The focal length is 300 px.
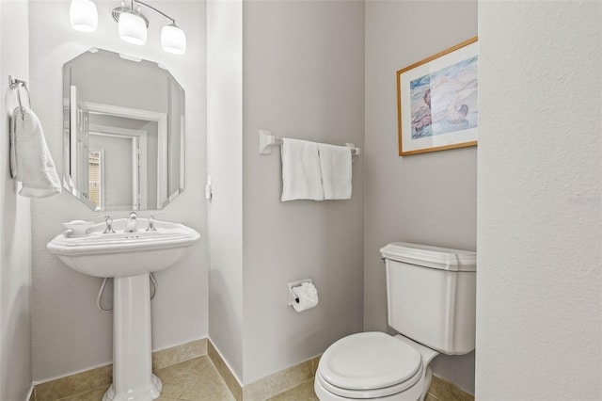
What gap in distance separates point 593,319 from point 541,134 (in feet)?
1.19

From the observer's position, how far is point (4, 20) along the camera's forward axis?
1046mm

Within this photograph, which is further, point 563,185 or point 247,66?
point 247,66

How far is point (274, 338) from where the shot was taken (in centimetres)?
152

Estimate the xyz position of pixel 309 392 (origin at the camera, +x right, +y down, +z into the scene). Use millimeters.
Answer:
(47, 1004, 1551)

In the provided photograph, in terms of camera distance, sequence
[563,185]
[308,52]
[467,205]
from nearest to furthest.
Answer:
1. [563,185]
2. [467,205]
3. [308,52]

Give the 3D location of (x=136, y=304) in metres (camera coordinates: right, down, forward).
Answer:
(-0.83, 0.52, 1.50)

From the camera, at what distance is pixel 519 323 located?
645 mm

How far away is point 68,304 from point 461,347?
6.26 feet

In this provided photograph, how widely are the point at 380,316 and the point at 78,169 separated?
6.17 feet

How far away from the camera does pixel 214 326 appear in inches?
71.7

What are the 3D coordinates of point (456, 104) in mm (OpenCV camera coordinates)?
(728, -451, 1390)

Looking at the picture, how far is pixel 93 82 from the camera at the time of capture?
160cm

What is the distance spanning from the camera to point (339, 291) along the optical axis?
177 centimetres

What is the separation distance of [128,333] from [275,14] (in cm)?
176

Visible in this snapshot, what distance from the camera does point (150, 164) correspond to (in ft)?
5.81

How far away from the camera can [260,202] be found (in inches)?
57.9

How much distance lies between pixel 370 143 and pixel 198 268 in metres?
1.36

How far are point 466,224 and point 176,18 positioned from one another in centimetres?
201

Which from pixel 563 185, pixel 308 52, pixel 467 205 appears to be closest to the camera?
pixel 563 185

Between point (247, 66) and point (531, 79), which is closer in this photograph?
point (531, 79)

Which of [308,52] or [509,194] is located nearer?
[509,194]

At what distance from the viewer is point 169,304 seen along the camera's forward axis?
182 cm
